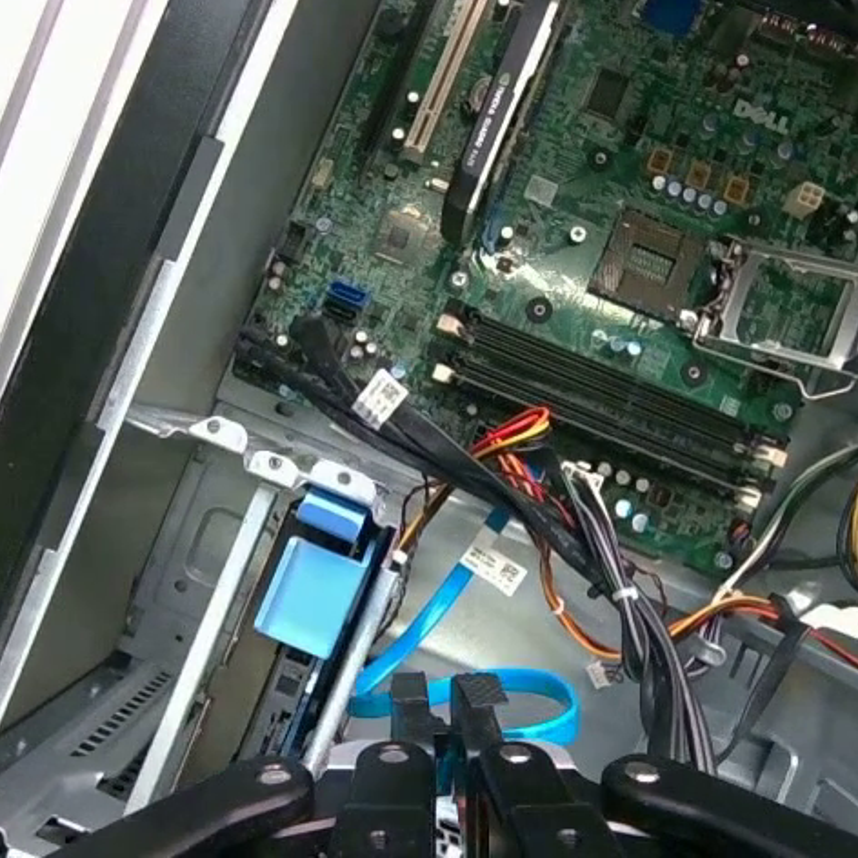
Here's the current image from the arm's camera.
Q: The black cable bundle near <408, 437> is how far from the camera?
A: ~25.4cm.
